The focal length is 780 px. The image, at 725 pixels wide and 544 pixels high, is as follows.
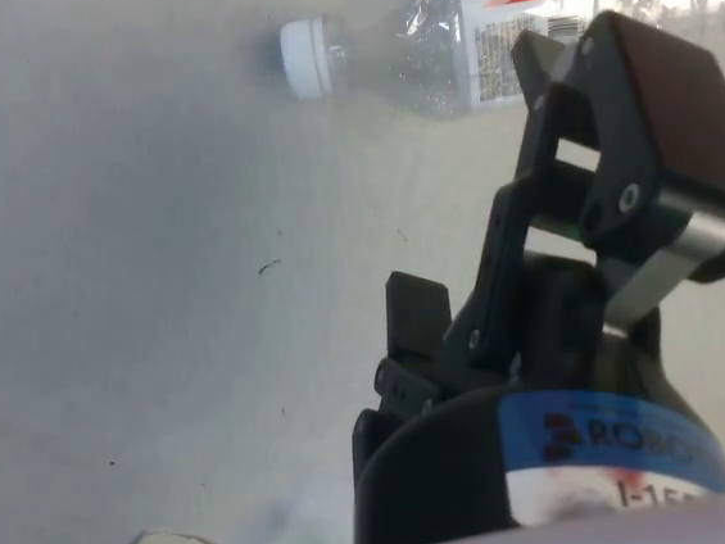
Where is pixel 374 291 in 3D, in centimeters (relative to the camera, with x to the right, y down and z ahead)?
(0.7, 1.2, 45.8)

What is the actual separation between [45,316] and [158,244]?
8.8 centimetres

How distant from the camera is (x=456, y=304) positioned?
1.520 feet

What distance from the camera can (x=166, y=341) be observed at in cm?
47.7

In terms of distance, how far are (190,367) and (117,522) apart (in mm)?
184

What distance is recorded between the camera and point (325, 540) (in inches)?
24.17

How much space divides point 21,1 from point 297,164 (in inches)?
5.54

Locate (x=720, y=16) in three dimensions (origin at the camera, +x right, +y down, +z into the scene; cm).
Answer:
(13.5, -9.6, 29.4)

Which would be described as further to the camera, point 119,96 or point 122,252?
point 122,252

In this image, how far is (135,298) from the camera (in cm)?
45.4

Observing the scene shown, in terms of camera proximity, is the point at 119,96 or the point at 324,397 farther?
the point at 324,397

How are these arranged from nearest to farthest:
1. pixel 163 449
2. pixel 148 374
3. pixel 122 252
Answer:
pixel 122 252 < pixel 148 374 < pixel 163 449

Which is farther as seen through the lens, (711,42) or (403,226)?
(403,226)

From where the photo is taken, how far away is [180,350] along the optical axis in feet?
1.583

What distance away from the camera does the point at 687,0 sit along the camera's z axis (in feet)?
0.954

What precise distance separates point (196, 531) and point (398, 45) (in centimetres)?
44.0

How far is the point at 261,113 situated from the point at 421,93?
0.323 ft

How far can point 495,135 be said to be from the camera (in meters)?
0.394

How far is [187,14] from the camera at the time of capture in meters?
0.349

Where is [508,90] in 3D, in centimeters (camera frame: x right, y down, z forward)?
(5.8, -7.2, 31.2)

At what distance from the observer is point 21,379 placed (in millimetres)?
492

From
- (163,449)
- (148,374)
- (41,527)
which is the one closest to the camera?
(148,374)

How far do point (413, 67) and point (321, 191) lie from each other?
11.7cm
